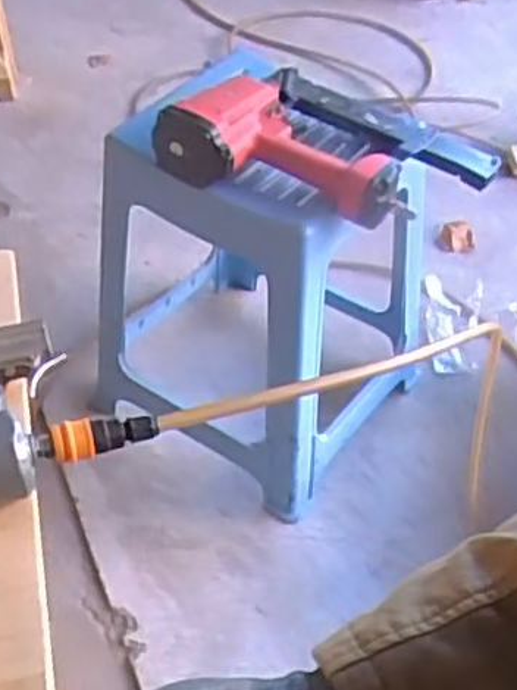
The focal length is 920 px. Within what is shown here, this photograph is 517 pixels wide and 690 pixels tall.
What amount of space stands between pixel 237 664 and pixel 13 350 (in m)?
0.648

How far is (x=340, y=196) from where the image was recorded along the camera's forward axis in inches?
38.35

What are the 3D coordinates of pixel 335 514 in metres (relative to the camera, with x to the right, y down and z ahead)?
(0.105, 0.230, 1.237)

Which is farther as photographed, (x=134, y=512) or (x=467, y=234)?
(x=467, y=234)

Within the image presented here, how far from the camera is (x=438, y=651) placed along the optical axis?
14.91 inches

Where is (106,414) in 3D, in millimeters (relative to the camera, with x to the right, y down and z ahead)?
(-226, 104, 1375)

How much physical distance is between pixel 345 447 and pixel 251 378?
21.0 centimetres

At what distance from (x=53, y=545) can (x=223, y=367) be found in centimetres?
39.0

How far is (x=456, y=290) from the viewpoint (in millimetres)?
1518

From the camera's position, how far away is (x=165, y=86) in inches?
70.11

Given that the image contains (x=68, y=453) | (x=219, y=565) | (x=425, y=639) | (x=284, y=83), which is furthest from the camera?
(x=219, y=565)

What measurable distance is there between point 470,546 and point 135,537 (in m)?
0.865

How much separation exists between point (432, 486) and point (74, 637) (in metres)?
0.538

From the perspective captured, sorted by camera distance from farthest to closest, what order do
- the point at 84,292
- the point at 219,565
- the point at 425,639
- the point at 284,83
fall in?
the point at 84,292, the point at 219,565, the point at 284,83, the point at 425,639

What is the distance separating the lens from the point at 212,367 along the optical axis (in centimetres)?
142.8

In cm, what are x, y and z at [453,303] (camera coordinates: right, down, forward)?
(31.6, -6.6, 149.3)

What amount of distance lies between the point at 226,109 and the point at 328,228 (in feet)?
0.537

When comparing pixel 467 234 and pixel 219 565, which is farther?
pixel 467 234

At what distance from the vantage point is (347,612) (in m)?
1.173

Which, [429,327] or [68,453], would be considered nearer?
[68,453]

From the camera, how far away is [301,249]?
102.3 cm

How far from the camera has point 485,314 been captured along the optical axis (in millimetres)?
1479

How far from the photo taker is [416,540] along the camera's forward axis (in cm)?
123.4
